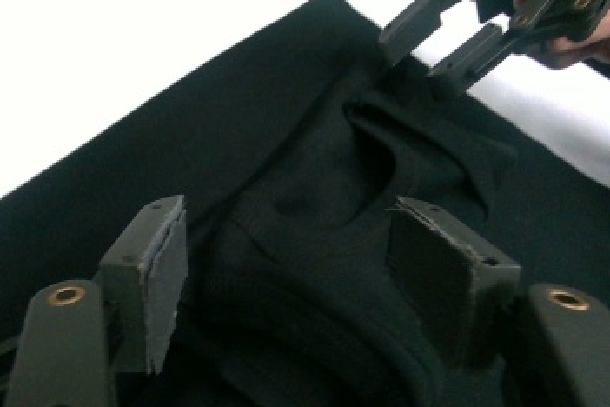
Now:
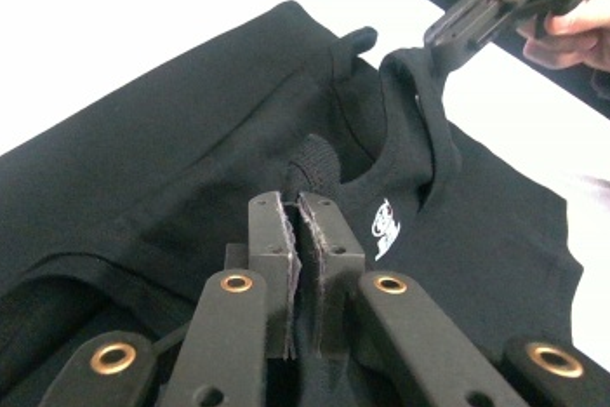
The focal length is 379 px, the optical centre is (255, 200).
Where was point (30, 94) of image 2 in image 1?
[65, 101]
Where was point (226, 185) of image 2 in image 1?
[290, 200]
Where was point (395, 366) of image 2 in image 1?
on the gripper
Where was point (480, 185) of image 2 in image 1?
[547, 188]
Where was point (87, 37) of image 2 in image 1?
[121, 34]
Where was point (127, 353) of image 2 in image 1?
on the gripper
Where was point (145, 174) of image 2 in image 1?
[200, 191]
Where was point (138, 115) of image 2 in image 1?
[185, 122]
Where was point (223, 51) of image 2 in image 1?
[267, 46]
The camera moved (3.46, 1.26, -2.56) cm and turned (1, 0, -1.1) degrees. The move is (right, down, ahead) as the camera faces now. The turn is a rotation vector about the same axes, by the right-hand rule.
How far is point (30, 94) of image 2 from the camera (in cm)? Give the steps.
Match in image 1: (65, 101)
Lens distortion: small
With the camera's turn undone = (65, 101) rotated by (-1, 0, 1.1) degrees = (68, 104)
Disparity in x = 68 - 30 = 38 px
Pixels from centre = 68 - 255 = -187 px
Depth = (focal length * move right - pixels from centre * move ahead) / disparity = (379 * 3.46 - (-187) * (-2.56)) / 38 = (1311.34 - 478.72) / 38 = 832.62 / 38 = 21.9 cm
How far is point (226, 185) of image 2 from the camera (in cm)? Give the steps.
Match in image 1: (290, 200)
Lens distortion: small
With the camera's turn undone = (290, 200) rotated by (-1, 0, 1.1) degrees = (290, 207)
Disparity in x = 290 - 226 = 64 px
Pixels from centre = 290 - 255 = 35 px
Depth = (focal length * move right - pixels from centre * move ahead) / disparity = (379 * 3.46 - 35 * (-2.56)) / 64 = (1311.34 - (-89.6)) / 64 = 1400.94 / 64 = 21.9 cm
